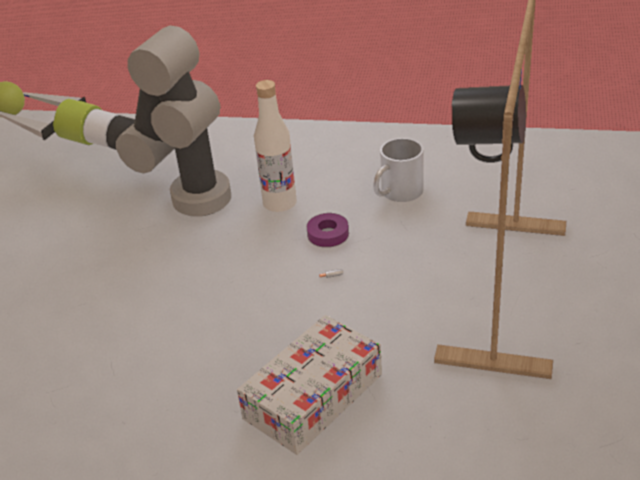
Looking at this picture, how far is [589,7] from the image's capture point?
3.768m

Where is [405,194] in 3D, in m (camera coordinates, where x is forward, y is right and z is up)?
(1.579, 0.147, 0.078)

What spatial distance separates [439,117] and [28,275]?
1.954 meters

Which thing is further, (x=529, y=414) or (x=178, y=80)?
(x=178, y=80)

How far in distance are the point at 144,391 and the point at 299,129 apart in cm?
70.2

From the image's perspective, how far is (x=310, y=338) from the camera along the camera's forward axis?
1.256m

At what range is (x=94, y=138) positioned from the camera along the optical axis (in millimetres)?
1632

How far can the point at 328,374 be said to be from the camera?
1.201 m

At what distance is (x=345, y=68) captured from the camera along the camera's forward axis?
11.507ft

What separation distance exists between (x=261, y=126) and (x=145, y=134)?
21.3 centimetres

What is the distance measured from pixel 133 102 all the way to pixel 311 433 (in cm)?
245.8

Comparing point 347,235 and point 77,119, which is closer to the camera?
point 347,235

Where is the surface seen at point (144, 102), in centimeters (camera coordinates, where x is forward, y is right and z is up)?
(151.9, -28.9, 22.7)

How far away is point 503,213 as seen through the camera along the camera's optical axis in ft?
3.637

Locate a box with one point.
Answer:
(310, 383)

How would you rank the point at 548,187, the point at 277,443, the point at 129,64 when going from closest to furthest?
the point at 277,443
the point at 129,64
the point at 548,187

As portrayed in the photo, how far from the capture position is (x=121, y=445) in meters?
1.210

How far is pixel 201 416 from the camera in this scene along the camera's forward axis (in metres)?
1.239
